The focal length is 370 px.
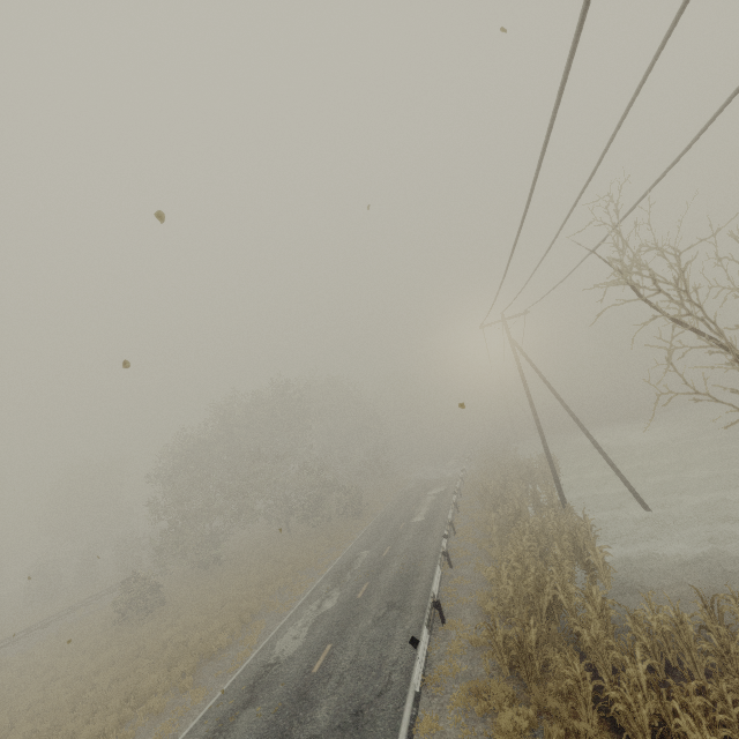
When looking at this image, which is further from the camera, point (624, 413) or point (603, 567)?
point (624, 413)

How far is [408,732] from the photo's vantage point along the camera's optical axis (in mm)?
9203

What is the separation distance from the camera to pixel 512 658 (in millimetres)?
10008

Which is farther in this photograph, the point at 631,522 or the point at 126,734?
the point at 631,522

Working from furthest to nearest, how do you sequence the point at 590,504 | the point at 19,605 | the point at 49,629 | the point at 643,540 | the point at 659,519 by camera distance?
the point at 19,605
the point at 49,629
the point at 590,504
the point at 659,519
the point at 643,540

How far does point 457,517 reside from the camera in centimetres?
2661

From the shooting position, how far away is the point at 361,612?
52.0ft

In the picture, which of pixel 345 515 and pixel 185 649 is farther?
pixel 345 515

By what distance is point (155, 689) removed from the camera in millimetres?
14750

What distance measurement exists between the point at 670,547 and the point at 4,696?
31.2 metres

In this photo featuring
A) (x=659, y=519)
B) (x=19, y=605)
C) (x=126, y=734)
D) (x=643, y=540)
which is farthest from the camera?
(x=19, y=605)

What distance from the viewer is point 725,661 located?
25.3 ft

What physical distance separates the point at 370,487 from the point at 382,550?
31.0m

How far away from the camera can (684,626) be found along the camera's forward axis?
8.84 meters

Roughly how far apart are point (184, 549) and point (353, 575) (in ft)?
50.8

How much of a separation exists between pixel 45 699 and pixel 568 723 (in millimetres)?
21421

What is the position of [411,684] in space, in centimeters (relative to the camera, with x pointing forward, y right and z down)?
(1083, 124, 922)

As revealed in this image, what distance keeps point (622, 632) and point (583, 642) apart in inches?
105

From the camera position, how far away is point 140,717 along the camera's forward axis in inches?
515
